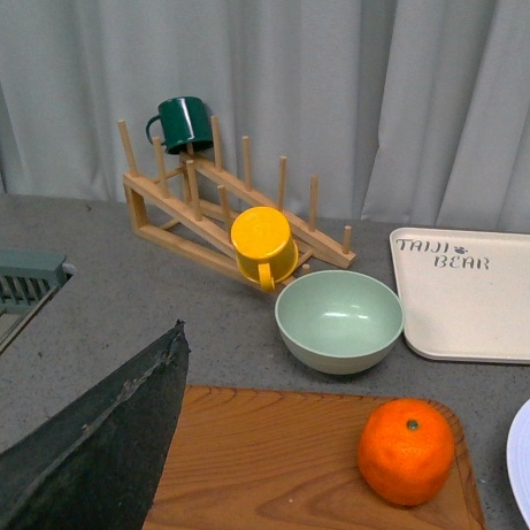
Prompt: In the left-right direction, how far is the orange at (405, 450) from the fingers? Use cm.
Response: right by 4.2

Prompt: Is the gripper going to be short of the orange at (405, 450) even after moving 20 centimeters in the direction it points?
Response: nope

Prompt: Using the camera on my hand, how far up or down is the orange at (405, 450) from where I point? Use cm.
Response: down by 21.4

